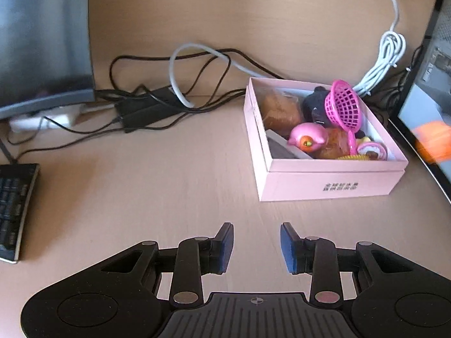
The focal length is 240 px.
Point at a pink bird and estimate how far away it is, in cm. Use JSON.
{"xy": [308, 136], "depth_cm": 27.7}
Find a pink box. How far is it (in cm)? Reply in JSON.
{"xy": [281, 180], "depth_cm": 26.4}
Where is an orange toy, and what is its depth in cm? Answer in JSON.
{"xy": [438, 144], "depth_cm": 32.6}
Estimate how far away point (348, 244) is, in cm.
26.3
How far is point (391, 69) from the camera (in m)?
0.412
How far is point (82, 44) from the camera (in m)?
0.197
